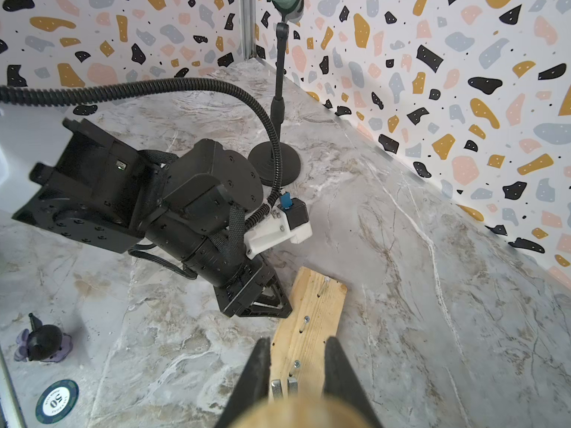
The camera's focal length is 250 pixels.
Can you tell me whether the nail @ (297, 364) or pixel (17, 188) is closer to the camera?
pixel (17, 188)
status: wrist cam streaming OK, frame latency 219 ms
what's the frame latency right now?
The frame latency is 219 ms.
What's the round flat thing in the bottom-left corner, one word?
Chip
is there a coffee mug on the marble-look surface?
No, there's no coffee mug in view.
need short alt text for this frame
A black robot arm next to a small wooden board on a grey marble-look surface, with terrazzo-patterned walls behind.
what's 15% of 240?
It's 36
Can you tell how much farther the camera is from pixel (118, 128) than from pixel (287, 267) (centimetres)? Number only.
13.6
